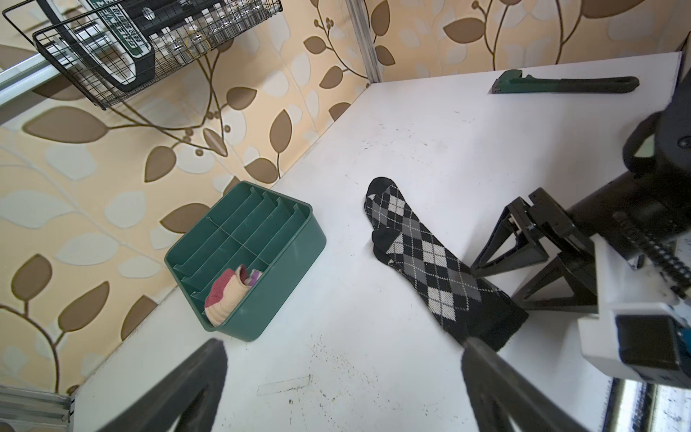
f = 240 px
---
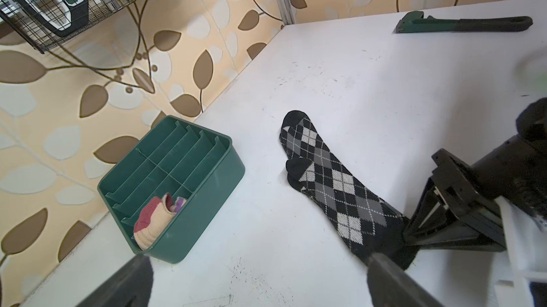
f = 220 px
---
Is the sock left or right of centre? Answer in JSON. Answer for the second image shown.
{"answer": "right"}
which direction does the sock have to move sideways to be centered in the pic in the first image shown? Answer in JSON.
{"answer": "left"}
